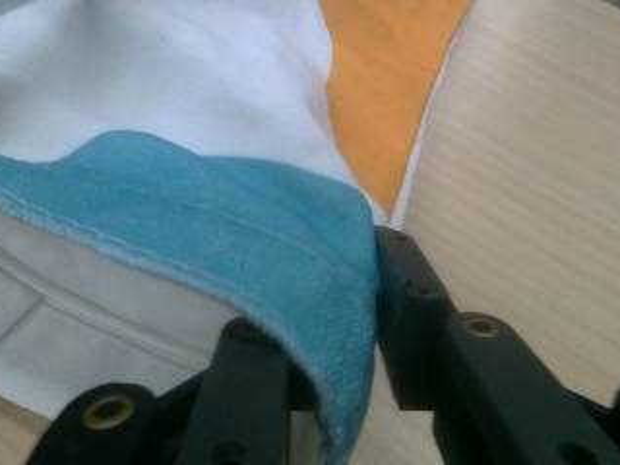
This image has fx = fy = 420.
**what's the gap in depth from pixel column 483, row 291 to pixel column 436, row 68
Reply in plain English.**
That's about 2.6 inches.

**What is the Euclidean distance between pixel column 483, row 105 and pixel column 578, row 301? Reply in plain English.**
roughly 4.5 inches

**Tell me the distance from the camera to pixel column 483, row 105. Reply in plain English.**
Pixel column 483, row 105 sits about 9.3 inches away.

**is pixel column 578, row 301 behind pixel column 557, row 157 depth-wise
Yes or no?**
No

**Tell me how far into the scene pixel column 485, row 144 sits, measured from the camera. Reply in plain English.**
The camera is 8.7 inches from pixel column 485, row 144.

**How far away does pixel column 578, row 150 sit from the point where this was shot? Reply in plain English.**
Estimated at 9.3 inches.

